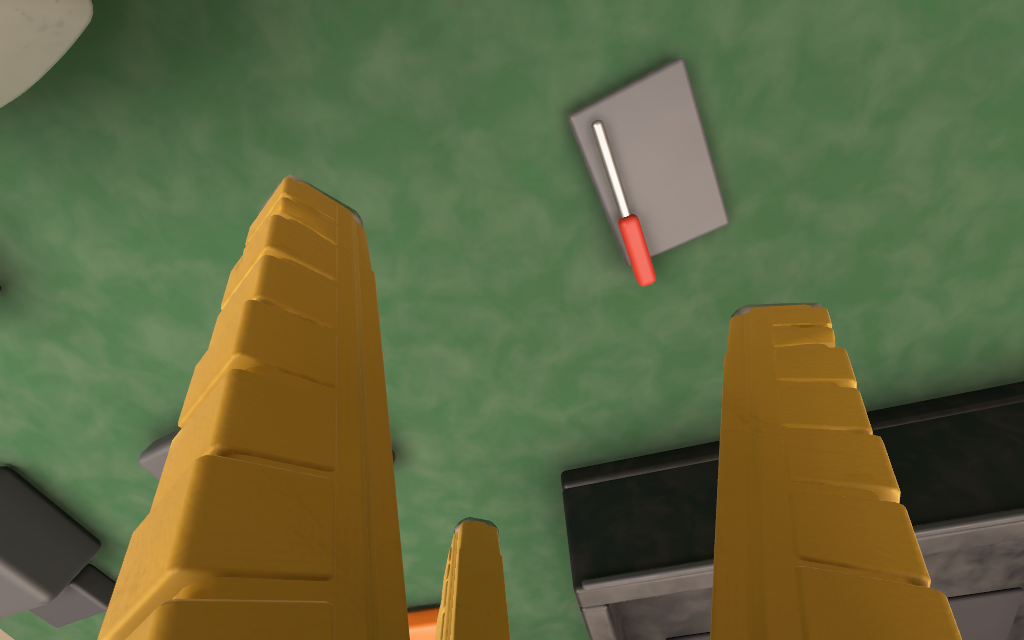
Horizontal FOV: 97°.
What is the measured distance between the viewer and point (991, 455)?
440mm

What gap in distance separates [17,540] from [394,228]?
623 mm

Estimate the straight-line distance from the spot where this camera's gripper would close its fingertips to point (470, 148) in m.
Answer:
0.32

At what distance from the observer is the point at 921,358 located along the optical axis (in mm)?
499

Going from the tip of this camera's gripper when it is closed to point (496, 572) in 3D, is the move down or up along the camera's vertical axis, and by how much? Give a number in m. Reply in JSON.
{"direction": "down", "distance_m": 0.055}

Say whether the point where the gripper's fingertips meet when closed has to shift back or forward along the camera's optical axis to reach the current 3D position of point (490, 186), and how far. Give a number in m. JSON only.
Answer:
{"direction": "forward", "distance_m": 0.286}

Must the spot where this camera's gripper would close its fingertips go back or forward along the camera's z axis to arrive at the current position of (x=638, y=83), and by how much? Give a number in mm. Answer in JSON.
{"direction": "forward", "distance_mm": 231}

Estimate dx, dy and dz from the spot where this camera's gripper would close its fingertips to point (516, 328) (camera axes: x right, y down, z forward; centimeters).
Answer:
(0.2, -0.8, 35.2)

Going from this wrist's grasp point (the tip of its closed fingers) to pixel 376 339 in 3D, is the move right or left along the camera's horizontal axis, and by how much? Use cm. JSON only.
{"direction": "left", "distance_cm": 2.8}

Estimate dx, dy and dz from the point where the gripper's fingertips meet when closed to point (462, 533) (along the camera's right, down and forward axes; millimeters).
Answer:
(-19, 53, 13)

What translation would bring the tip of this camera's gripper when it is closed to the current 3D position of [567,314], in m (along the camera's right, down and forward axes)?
(0.056, -0.023, 0.344)

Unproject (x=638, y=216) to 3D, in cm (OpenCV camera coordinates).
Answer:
(11.6, -9.5, 41.4)

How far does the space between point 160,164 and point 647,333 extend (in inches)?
19.67

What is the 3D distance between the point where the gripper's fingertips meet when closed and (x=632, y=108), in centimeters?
32.2

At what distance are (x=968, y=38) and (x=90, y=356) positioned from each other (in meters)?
0.90

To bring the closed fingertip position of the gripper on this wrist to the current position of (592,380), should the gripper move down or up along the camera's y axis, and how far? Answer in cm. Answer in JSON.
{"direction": "down", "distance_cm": 5.2}

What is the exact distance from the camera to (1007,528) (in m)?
0.39

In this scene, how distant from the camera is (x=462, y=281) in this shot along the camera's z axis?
463 millimetres

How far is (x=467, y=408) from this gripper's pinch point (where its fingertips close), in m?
0.41

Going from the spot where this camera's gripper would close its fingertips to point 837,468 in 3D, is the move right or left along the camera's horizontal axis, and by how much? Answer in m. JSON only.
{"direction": "right", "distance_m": 0.048}
